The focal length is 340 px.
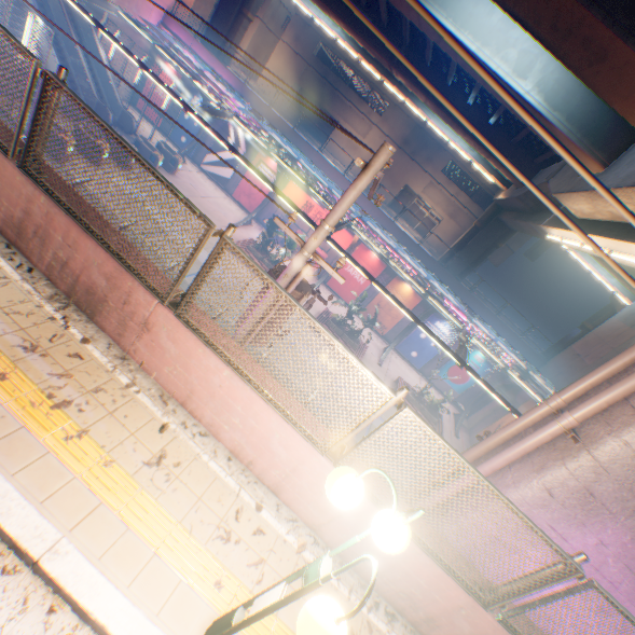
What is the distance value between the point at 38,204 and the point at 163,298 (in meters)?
1.98

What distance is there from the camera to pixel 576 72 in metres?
8.11

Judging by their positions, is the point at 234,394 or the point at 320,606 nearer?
the point at 320,606

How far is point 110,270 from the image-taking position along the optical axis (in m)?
4.15

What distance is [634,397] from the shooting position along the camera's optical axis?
4813mm

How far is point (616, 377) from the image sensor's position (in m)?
5.33

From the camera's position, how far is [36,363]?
12.2 feet

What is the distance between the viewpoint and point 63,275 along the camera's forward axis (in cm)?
442

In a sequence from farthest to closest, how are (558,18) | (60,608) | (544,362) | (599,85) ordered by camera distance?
1. (544,362)
2. (599,85)
3. (558,18)
4. (60,608)

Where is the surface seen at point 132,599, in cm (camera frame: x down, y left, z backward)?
(239, 156, -288)

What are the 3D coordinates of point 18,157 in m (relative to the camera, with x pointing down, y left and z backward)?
(-1.98, 3.70, -4.30)

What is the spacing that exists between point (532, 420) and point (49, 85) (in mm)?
7868

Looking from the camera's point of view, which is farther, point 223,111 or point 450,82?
point 450,82

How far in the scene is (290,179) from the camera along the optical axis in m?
26.1

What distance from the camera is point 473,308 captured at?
25007mm

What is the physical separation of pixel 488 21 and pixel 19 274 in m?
14.4

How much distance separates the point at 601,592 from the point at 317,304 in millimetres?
21684

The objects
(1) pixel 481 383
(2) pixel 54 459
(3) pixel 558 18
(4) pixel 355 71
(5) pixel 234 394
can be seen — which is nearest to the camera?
(2) pixel 54 459

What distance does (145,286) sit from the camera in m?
3.98

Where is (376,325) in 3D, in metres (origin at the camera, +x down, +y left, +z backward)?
(0.49, -3.74, -21.72)

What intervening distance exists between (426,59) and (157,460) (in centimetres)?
2488

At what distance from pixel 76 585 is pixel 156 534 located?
2.29 feet

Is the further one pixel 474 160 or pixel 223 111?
pixel 474 160
